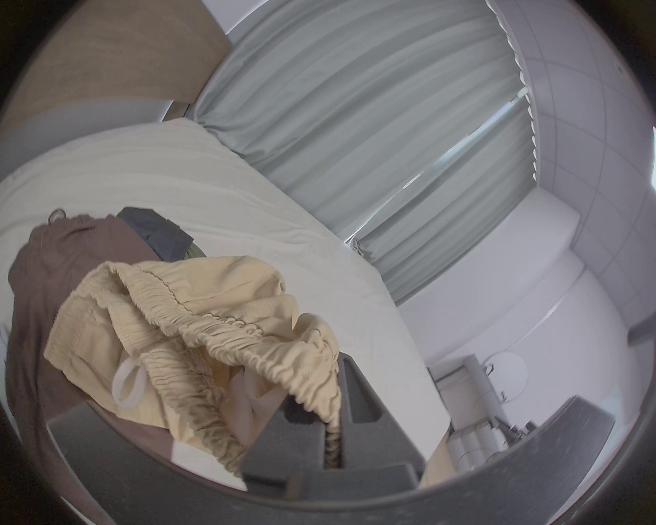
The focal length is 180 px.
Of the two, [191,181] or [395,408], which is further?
[395,408]

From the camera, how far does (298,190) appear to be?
115.0cm

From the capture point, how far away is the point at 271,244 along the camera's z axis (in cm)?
57.9

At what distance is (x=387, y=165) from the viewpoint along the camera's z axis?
111.7 cm

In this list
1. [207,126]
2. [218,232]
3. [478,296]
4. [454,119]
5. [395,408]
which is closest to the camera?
[218,232]

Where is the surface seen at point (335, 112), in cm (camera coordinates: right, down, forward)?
(4.4, -90.2, 86.6)

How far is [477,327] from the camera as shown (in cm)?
169.3

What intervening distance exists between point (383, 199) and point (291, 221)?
80.2 cm

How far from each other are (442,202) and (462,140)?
56.2 cm

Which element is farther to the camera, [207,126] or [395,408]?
[207,126]

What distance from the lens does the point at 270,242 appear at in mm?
584

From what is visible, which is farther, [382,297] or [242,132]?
[382,297]

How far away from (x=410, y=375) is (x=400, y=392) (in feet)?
0.69

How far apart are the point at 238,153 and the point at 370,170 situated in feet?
2.83

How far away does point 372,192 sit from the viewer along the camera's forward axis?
4.079ft

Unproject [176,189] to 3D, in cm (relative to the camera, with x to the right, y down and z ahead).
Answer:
(-40.0, -19.5, 35.9)

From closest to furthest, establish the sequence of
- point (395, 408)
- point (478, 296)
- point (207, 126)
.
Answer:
point (395, 408) → point (207, 126) → point (478, 296)

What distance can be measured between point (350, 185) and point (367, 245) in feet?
1.87

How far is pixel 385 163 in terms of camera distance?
110.3cm

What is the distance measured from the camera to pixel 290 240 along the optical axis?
0.71 m

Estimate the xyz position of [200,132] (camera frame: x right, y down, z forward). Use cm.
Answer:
(-65.6, -67.4, 65.6)

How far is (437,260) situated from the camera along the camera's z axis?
1.87m

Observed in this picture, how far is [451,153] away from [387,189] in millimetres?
639
